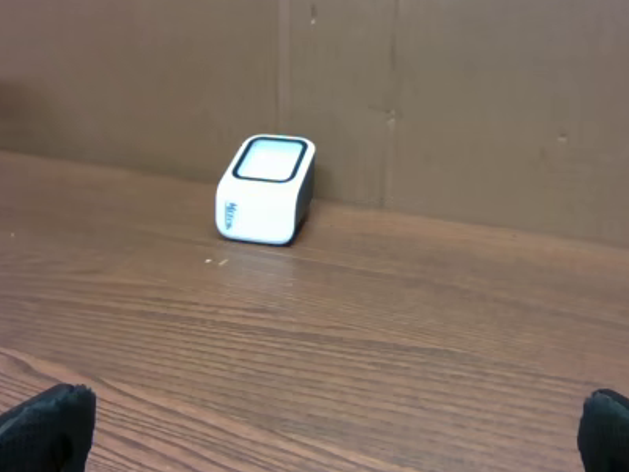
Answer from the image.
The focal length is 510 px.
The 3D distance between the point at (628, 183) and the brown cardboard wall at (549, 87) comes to 13.8 cm.
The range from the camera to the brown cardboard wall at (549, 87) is 53.2 cm.
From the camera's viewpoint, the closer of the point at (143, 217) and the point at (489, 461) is the point at (489, 461).
